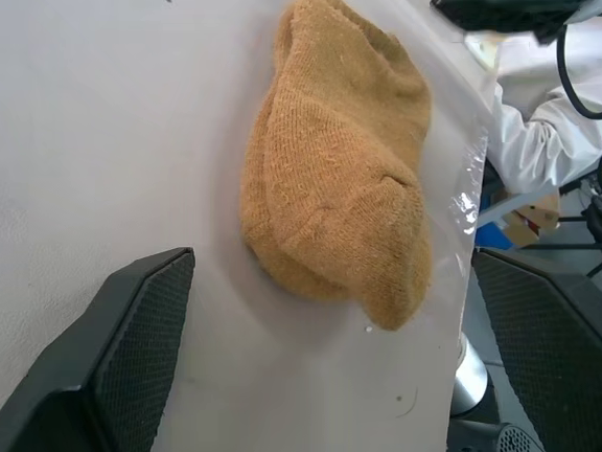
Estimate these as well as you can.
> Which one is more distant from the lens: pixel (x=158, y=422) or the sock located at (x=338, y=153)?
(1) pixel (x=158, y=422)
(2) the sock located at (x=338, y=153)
(2) the sock located at (x=338, y=153)
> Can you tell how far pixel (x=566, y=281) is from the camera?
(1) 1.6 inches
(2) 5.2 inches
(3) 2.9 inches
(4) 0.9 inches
(3) 2.9 inches
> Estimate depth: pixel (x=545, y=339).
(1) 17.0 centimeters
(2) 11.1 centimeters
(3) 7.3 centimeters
(3) 7.3 centimeters
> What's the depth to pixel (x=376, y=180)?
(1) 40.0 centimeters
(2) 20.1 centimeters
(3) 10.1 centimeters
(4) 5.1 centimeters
(3) 10.1 centimeters
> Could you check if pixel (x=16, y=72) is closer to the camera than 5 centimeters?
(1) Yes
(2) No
(2) No
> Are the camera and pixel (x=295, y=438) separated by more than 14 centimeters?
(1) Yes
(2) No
(2) No
